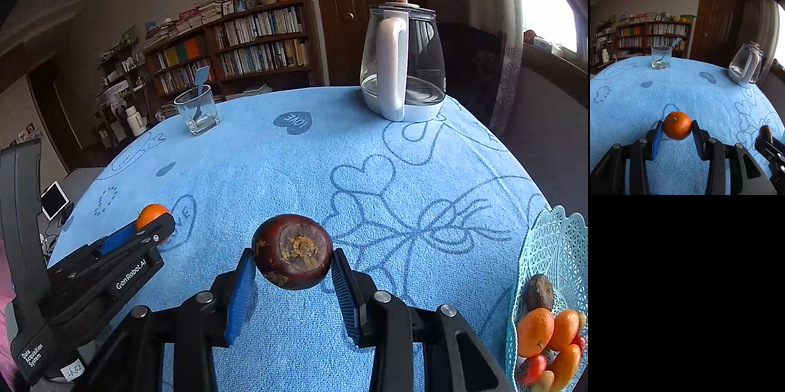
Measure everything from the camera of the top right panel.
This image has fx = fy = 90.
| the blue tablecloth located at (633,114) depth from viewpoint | 15.3cm |
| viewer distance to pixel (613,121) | 12.7cm |
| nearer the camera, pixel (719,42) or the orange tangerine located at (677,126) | the orange tangerine located at (677,126) |
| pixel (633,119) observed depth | 14.6cm |
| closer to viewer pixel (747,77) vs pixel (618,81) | pixel (618,81) |
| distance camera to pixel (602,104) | 13.9cm |
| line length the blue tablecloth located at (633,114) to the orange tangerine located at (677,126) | 10.4cm |
